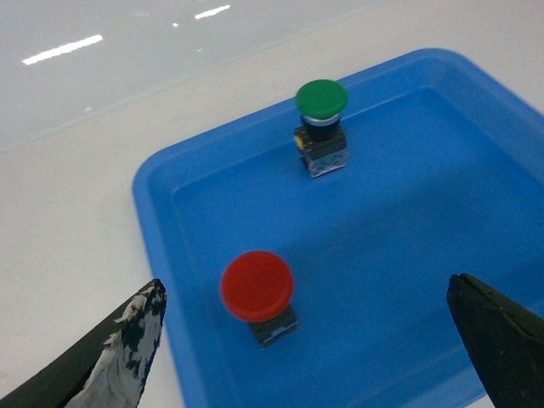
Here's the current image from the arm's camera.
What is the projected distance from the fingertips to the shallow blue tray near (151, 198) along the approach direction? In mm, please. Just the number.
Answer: 169
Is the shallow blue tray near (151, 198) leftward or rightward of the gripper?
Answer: left
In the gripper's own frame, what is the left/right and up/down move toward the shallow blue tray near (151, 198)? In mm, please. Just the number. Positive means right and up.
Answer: (-113, -63)
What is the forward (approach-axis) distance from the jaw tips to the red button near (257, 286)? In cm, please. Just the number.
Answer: 5.8
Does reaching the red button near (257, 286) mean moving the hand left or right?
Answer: left
